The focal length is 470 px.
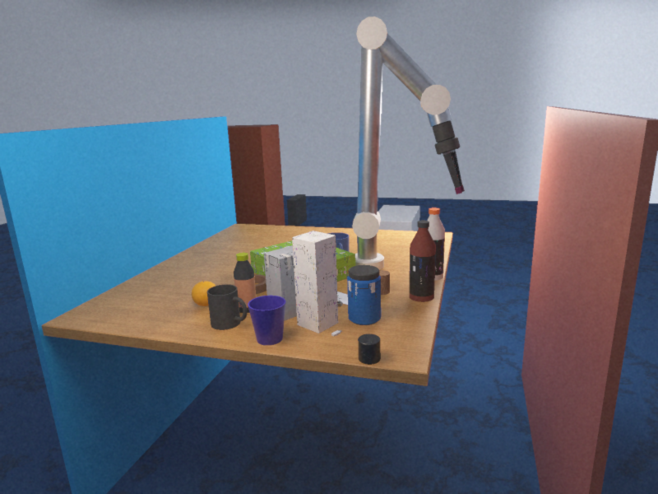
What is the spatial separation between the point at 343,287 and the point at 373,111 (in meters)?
0.51

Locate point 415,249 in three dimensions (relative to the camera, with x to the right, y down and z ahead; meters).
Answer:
(0.222, 0.005, 1.213)

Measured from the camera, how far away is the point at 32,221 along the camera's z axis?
1.15 metres

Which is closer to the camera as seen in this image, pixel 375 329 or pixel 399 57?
pixel 375 329

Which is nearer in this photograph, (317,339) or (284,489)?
(317,339)

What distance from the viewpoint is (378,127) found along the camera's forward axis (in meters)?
1.38

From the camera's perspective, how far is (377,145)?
1.39 meters

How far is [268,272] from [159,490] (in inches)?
32.39

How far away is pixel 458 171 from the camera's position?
4.623 ft

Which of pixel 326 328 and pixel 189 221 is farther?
pixel 189 221

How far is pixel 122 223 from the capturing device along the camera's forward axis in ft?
4.75

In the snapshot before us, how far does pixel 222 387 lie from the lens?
6.454 ft

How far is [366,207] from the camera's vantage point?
4.711ft

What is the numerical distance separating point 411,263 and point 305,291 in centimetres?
31.2

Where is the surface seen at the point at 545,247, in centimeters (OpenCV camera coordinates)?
(70.2, 0.1, 153.2)

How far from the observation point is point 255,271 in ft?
4.91

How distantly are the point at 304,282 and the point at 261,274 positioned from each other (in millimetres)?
416
